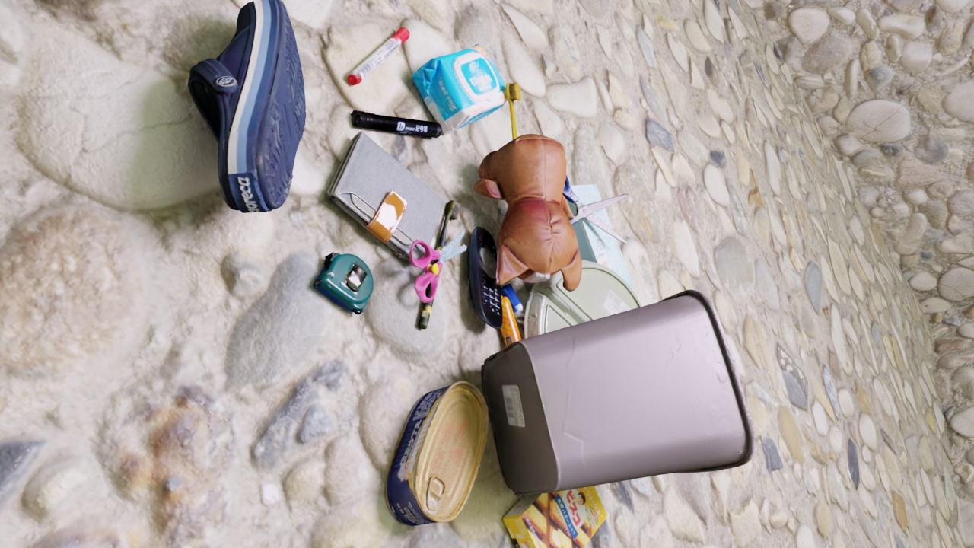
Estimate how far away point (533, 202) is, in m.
0.818
